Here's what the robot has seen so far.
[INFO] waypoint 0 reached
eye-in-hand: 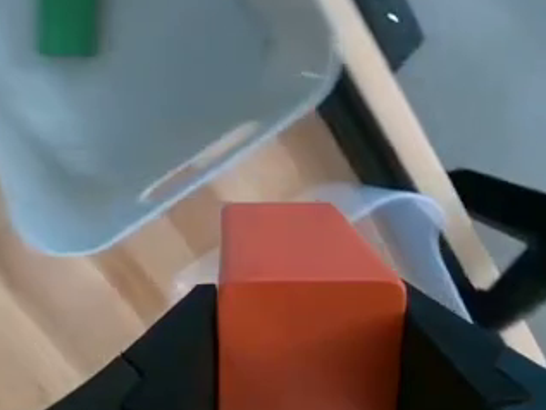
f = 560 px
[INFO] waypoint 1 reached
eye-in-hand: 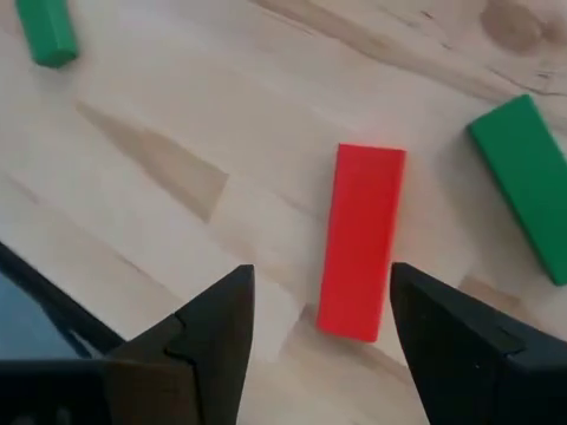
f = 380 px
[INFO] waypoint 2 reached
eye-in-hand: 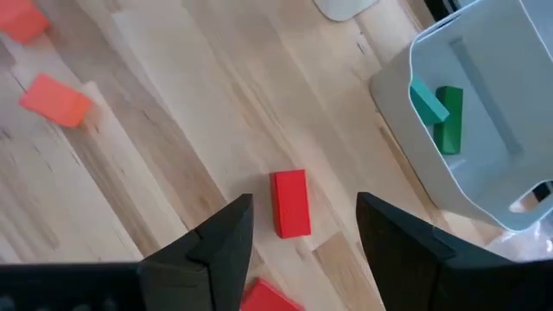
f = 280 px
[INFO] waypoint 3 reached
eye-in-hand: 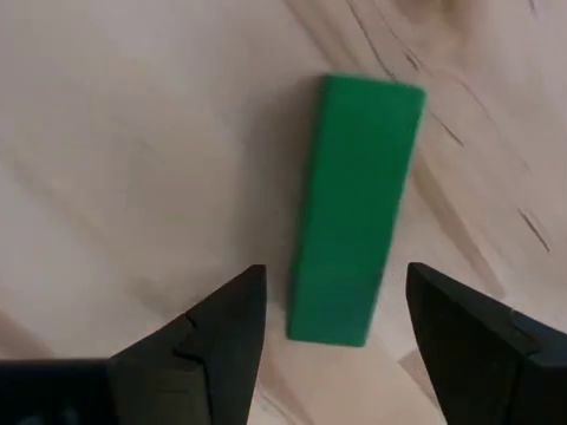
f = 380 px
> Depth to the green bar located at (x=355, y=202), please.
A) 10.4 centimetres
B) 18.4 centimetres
A
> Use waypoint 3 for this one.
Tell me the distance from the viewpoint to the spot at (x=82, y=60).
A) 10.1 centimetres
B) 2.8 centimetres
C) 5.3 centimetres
A
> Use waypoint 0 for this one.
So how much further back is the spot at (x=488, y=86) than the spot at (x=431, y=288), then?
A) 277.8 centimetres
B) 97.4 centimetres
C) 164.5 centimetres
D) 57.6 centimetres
B
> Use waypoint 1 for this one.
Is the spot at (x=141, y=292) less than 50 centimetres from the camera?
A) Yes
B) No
A
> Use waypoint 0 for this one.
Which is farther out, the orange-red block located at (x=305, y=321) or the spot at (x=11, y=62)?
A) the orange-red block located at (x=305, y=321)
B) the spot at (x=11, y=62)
B
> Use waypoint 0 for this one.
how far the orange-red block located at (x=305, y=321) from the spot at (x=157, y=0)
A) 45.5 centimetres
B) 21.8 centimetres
B
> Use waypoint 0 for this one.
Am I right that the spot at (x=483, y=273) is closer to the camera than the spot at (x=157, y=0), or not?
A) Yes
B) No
B
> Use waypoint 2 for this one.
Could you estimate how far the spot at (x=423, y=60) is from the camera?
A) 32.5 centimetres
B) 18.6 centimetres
A
